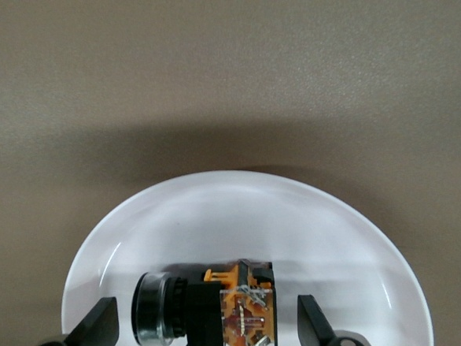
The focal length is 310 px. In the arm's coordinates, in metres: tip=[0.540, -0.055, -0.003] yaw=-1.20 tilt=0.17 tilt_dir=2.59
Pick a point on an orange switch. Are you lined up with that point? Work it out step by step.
Orange switch: pixel (207, 315)
Going straight down, the gripper lands at: (207, 301)
Error right in the picture ≈ 0.005 m
Error up in the picture ≈ 0.009 m, ignoring height (the point only appears below the landing spot because of the viewpoint)
Picture right, in the arm's axes = (cos(yaw), sin(yaw)) = (cos(-1.20), sin(-1.20)) = (0.362, -0.932)
Picture up, in the arm's axes = (-sin(yaw), cos(yaw)) = (0.932, 0.362)
Move = error right × picture right + error up × picture up = 0.005 × (0.362, -0.932) + 0.009 × (0.932, 0.362) = (0.010, -0.001) m
Goal = tip + move = (0.540, -0.055) + (0.010, -0.001) = (0.550, -0.056) m
Distance to move = √(0.010² + (-0.001)²) = 0.010 m
Lined up (within 0.02 m)? 0.010 < 0.02, so yes
